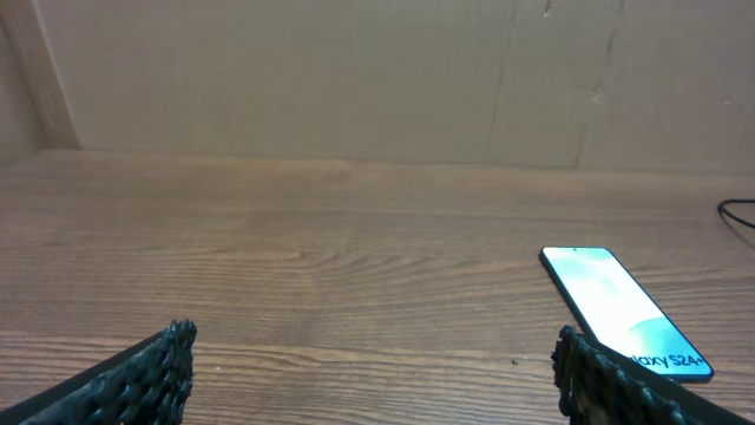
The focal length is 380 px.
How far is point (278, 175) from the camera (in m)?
0.564
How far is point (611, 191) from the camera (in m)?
0.548
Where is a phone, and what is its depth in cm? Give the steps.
Pixel: (617, 312)
Edges: (559, 246), (675, 379)
Size in pixels = sqrt((675 - 559)**2 + (379 - 246)**2) = 176 px
True size ~ 15.5 cm
Distance from the camera = focal length * true size / size in pixels = 380 * 15.5 / 176 = 33.5 cm
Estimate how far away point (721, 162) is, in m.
0.612
